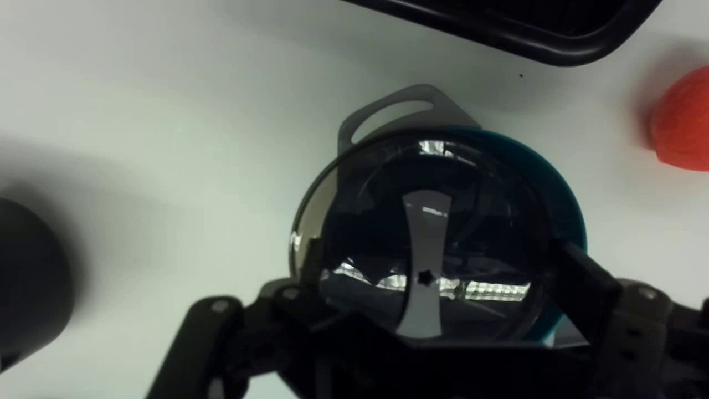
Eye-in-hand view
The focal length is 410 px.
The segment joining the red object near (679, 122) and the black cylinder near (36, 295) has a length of 35.9 centimeters.
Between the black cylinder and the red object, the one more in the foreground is the red object.
